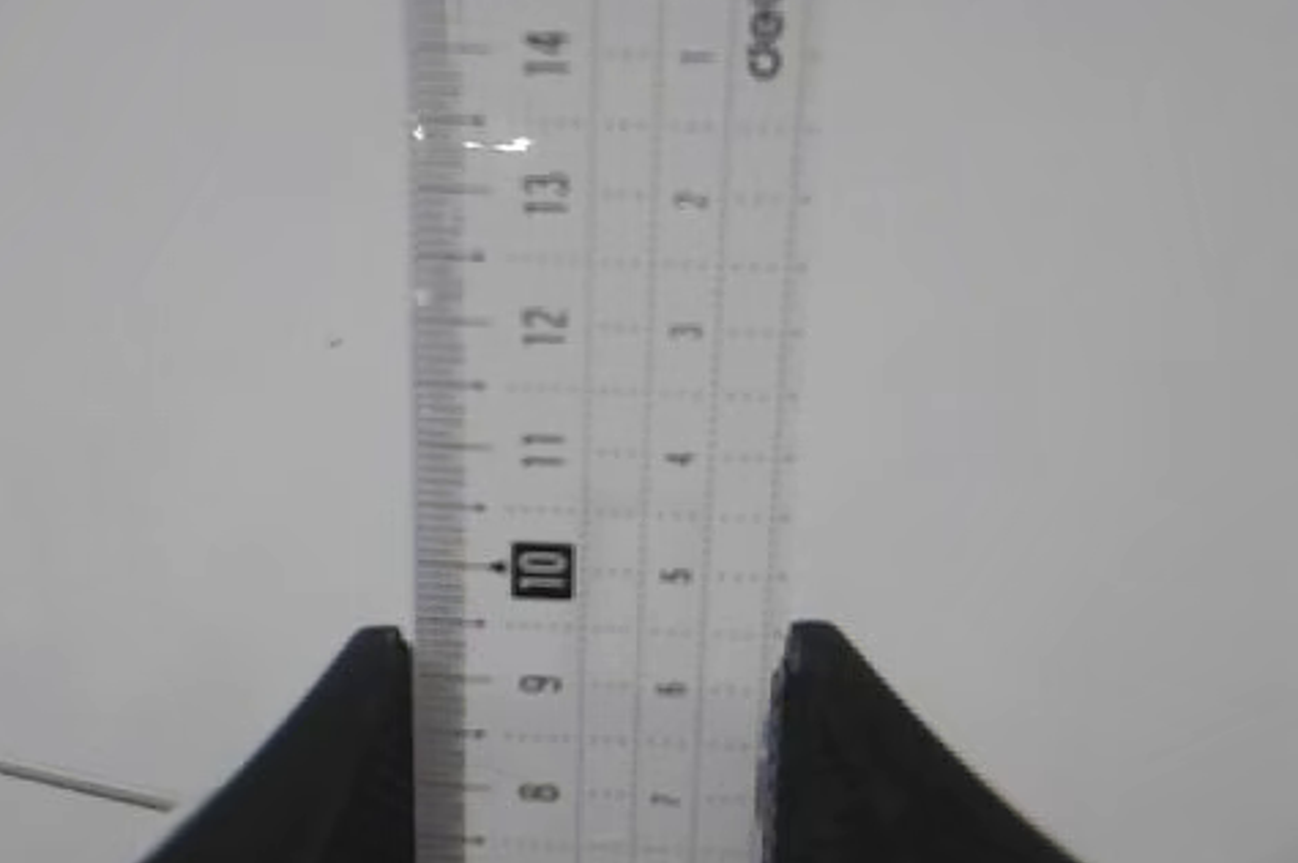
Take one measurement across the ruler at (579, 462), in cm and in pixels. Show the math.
Real span ≈ 3.2 cm
Opposite edges: (416, 464), (790, 460)
Span in pixels = √((790 − 416)² + (464 − 460)²) = 374 px
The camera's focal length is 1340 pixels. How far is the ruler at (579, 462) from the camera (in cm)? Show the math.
Distance = focal length × real span ÷ span in pixels = 1340 × 3.2 ÷ 374 = 11.5 cm
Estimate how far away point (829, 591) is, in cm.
32.4
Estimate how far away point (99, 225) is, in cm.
51.5
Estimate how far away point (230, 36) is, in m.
0.636
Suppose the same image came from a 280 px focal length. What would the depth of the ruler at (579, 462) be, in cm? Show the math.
Distance = focal length × real span ÷ span in pixels = 280 × 3.2 ÷ 374 = 2.4 cm
